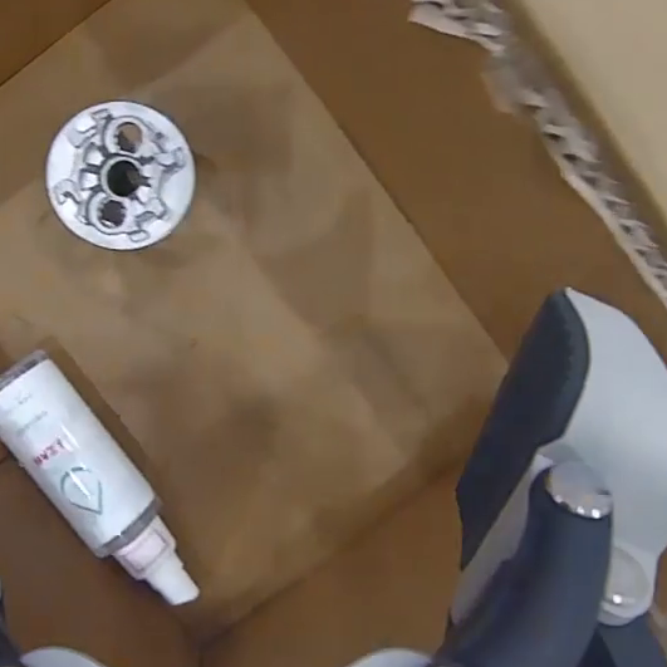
<question>In a list sorted by increasing x-coordinate, would an object exactly at the image centre come after or before the white tube? Return JSON.</question>
<answer>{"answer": "after"}</answer>
<question>To get rid of the white tube with a single half-width crop, which side should I cut away, left or right? Return JSON.</question>
<answer>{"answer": "left"}</answer>
